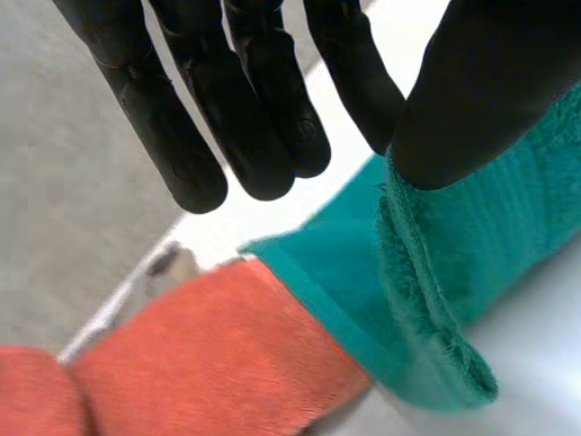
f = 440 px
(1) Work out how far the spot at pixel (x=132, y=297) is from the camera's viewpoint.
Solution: 0.435 m
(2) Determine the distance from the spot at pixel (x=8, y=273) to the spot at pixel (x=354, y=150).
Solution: 0.524 m
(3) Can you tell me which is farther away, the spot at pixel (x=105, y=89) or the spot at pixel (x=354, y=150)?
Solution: the spot at pixel (x=105, y=89)
